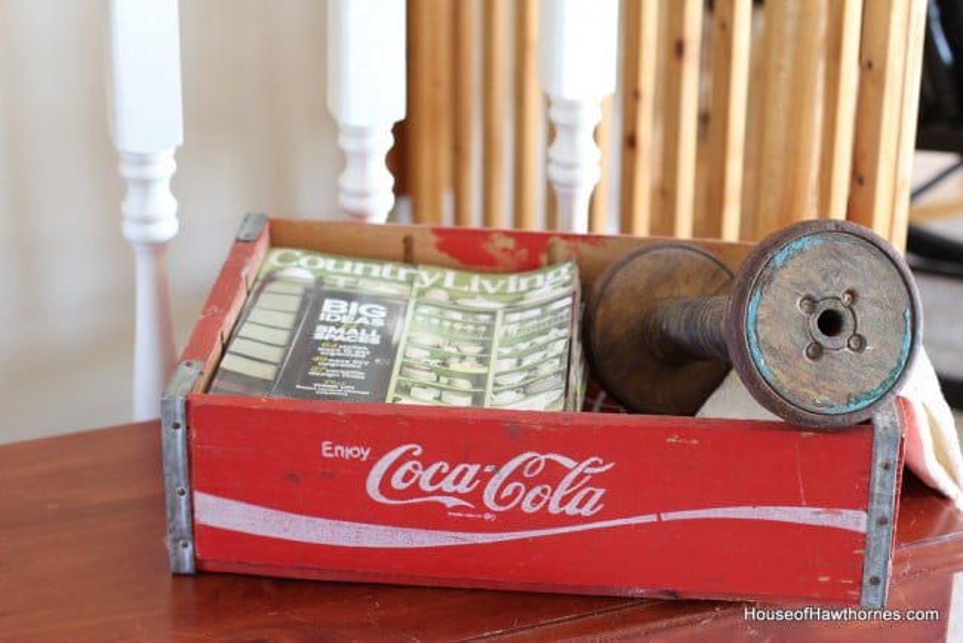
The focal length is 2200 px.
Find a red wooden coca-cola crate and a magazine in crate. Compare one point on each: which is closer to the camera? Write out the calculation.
Red wooden coca-cola crate: at (511, 471), depth ~ 133.5 cm
Magazine in crate: at (408, 334), depth ~ 149.8 cm
Comparison: 133.5 < 149.8
Answer: red wooden coca-cola crate
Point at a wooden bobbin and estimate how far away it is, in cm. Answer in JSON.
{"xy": [759, 325], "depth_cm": 131.4}
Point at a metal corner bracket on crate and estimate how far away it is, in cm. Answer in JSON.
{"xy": [178, 467], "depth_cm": 135.1}
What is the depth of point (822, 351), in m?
1.317
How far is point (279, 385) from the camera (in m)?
1.411
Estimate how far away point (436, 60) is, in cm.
205.9
